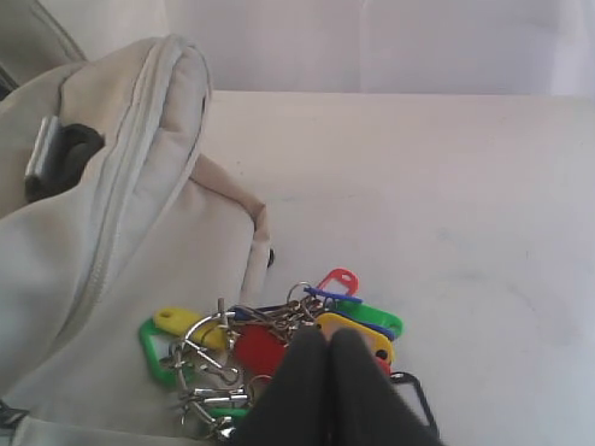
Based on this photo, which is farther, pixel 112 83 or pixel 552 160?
pixel 552 160

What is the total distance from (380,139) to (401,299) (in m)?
0.247

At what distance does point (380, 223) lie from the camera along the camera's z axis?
46.9 cm

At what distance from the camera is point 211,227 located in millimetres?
408

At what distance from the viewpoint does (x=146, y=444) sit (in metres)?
0.270

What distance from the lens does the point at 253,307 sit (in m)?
0.379

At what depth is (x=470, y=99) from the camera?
673 mm

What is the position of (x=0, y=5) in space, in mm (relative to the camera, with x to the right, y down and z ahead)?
(-184, -135, 378)

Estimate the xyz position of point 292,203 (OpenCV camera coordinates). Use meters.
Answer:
(-0.005, -0.017, 0.500)

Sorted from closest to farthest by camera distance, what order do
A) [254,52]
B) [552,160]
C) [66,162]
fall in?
[66,162] → [552,160] → [254,52]

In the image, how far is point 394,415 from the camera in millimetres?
84

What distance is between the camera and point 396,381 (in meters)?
0.331

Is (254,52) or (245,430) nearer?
(245,430)

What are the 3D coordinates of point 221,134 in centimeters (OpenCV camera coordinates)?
(-7.9, -9.2, 62.0)

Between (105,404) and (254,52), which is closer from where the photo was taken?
(105,404)

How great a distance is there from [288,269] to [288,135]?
224mm

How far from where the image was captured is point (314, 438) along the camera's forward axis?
81mm

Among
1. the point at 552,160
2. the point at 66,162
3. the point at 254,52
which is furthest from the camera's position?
the point at 254,52

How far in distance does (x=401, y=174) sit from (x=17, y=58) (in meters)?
0.315

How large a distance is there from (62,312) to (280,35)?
1.989 ft

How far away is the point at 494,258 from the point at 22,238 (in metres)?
0.325

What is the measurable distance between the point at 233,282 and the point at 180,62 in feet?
0.476

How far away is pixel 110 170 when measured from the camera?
0.229 meters
